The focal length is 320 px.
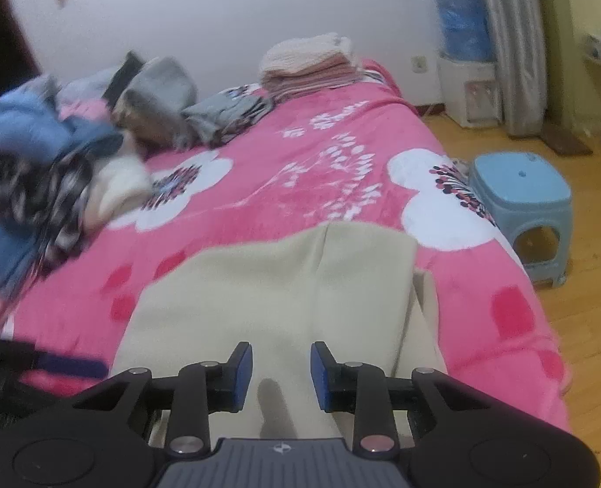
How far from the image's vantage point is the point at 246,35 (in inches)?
58.40

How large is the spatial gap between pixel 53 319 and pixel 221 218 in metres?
0.291

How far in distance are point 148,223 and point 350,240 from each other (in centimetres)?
36.9

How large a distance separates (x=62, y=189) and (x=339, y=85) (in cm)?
63.5

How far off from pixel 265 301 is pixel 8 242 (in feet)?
1.907

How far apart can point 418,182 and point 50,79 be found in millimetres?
1152

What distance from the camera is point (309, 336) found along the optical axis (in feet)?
0.625

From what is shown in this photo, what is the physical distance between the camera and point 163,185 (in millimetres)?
579

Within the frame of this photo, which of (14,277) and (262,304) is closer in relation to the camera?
(262,304)

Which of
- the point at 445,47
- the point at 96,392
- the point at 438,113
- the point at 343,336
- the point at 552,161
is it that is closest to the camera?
the point at 96,392

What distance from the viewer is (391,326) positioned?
0.176 metres

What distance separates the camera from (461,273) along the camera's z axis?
9.44 inches

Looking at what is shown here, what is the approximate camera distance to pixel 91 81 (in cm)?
76.9

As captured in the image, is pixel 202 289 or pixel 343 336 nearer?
pixel 343 336

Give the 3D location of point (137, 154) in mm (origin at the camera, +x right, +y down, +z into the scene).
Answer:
(-386, -223, 694)

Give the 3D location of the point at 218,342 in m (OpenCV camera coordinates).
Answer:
(-0.053, 0.063, 0.199)

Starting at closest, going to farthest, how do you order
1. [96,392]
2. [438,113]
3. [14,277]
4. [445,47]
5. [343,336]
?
[96,392]
[343,336]
[14,277]
[445,47]
[438,113]

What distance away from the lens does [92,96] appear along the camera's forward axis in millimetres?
737

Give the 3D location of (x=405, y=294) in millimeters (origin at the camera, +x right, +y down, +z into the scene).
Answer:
(63, 29, 186)

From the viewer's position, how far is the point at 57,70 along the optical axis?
4.842 feet

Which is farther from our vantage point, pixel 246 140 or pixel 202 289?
pixel 246 140

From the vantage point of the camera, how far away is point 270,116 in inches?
26.85

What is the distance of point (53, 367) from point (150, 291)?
104mm
